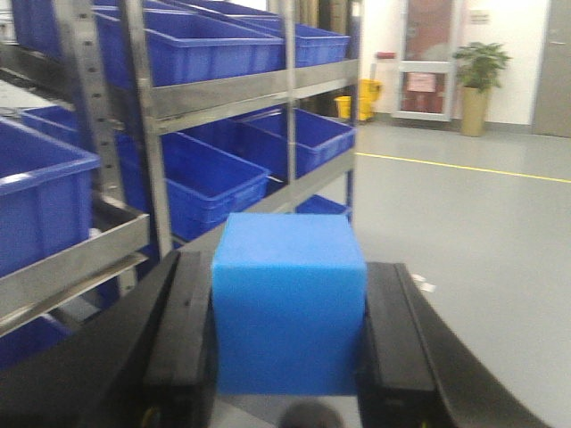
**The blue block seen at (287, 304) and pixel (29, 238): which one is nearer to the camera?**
the blue block seen at (287, 304)

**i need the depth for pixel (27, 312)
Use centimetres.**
66cm

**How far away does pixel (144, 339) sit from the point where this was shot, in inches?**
3in

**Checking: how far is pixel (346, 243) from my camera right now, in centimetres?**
10cm

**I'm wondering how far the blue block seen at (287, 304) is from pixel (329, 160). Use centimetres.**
198cm

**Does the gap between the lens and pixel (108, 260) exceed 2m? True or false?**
false

